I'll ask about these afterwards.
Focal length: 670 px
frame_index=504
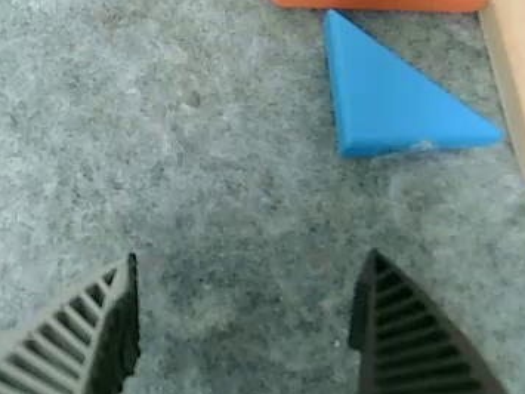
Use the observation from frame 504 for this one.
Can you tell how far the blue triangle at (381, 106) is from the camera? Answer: 6 inches.
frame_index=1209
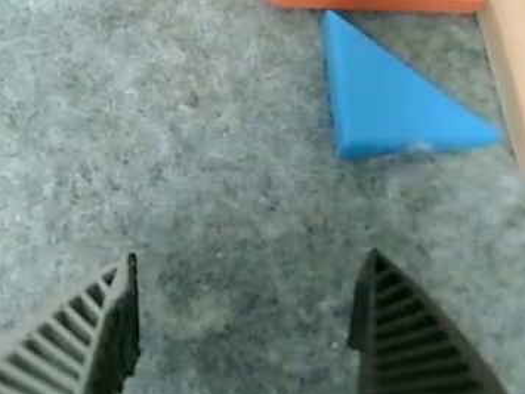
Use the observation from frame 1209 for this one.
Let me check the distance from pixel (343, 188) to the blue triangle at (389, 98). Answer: 1 inch.
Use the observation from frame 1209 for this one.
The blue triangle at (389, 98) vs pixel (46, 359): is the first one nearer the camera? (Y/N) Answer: N.
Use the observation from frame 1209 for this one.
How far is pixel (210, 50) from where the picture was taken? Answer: 6 inches.
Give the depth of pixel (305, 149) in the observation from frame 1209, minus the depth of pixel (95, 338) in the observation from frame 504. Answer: 2 inches.
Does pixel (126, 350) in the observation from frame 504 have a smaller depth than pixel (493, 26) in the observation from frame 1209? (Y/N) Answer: Y.
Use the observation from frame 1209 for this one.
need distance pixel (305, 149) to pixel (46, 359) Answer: 3 inches.
